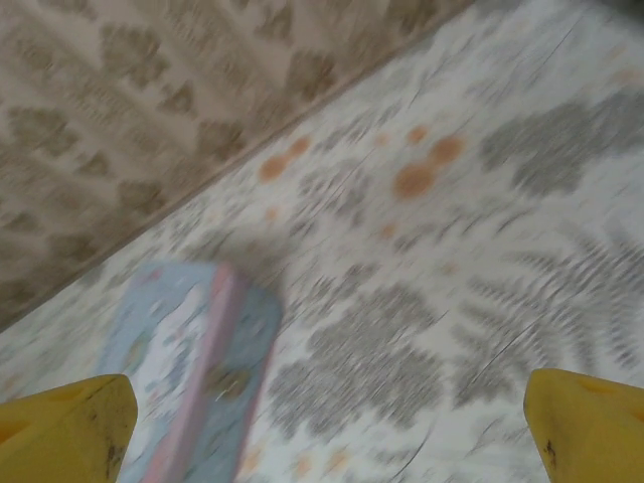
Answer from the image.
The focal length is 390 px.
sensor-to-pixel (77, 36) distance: 38.2 cm.
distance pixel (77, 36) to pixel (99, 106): 7.4 cm.
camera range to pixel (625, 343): 22.6 cm.
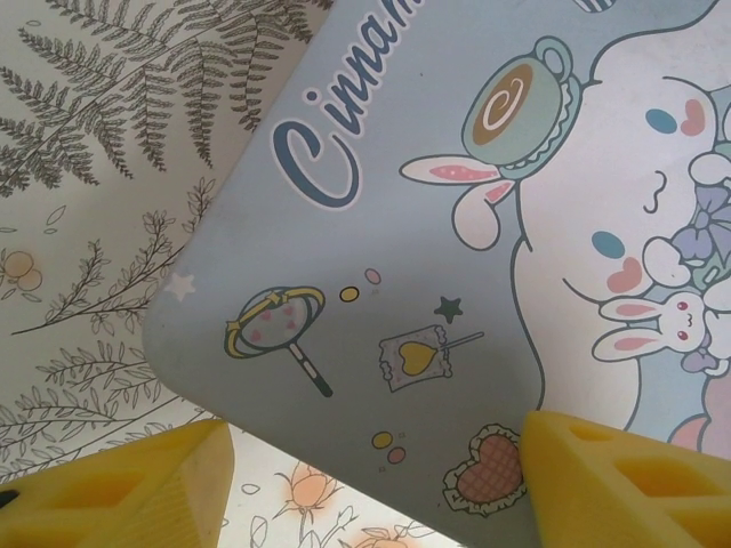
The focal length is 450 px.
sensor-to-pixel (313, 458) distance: 9.3 cm.
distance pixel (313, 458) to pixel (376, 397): 1.8 cm.
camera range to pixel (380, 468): 9.5 cm.
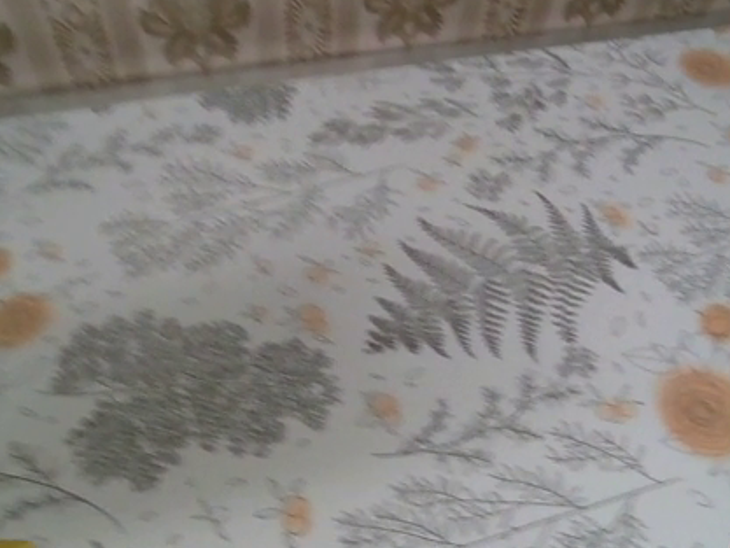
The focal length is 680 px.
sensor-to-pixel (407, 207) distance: 38.4 cm.
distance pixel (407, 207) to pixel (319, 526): 18.2 cm.
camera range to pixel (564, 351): 33.5 cm.
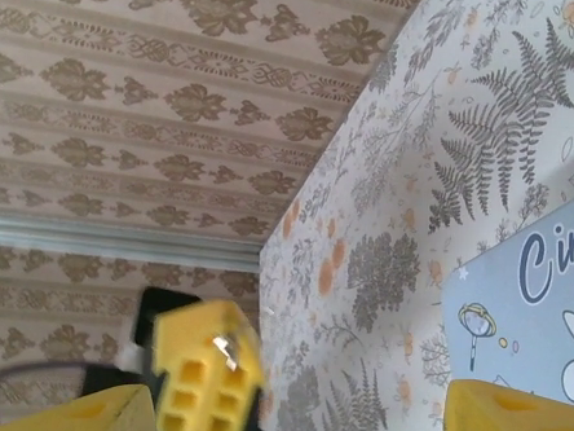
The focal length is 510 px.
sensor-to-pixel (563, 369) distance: 15.4 cm.
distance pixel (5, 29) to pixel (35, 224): 40.5 cm.
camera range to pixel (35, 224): 82.7 cm.
